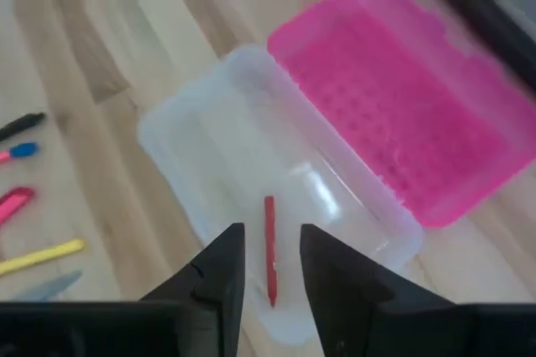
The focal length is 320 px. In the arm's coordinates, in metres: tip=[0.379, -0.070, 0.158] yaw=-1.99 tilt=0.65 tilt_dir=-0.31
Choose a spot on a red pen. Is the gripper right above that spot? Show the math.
Red pen: pixel (269, 247)
Where the gripper would land: (272, 260)
Offset right in the image ≈ -0.003 m
Offset up in the image ≈ 0.011 m
Image right, in the arm's axes = (cos(yaw), sin(yaw)) = (cos(-1.99), sin(-1.99)) = (-0.407, -0.913)
Image up, in the arm's axes = (-sin(yaw), cos(yaw)) = (0.913, -0.407)
Move = offset right * image right + offset up * image up = -0.003 * (-0.407, -0.913) + 0.011 * (0.913, -0.407) = (0.011, -0.002) m
New position = tip + move = (0.379, -0.070) + (0.011, -0.002) = (0.390, -0.072) m
Distance to move = sqrt(0.011^2 + (-0.002)^2) = 0.011 m
Lined up (within 0.02 m)? 0.011 < 0.02, so yes
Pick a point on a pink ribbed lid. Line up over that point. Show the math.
Pink ribbed lid: pixel (400, 129)
Where the gripper would land: (272, 260)
Offset right in the image ≈ 0.116 m
Offset up in the image ≈ 0.113 m
Image right, in the arm's axes = (cos(yaw), sin(yaw)) = (cos(-1.99), sin(-1.99)) = (-0.407, -0.913)
Image up, in the arm's axes = (-sin(yaw), cos(yaw)) = (0.913, -0.407)
Move = offset right * image right + offset up * image up = 0.116 * (-0.407, -0.913) + 0.113 * (0.913, -0.407) = (0.056, -0.152) m
New position = tip + move = (0.379, -0.070) + (0.056, -0.152) = (0.435, -0.222) m
Distance to move = sqrt(0.056^2 + (-0.152)^2) = 0.162 m
Lined up before moving (within 0.02 m)? 0.162 >= 0.02, so no
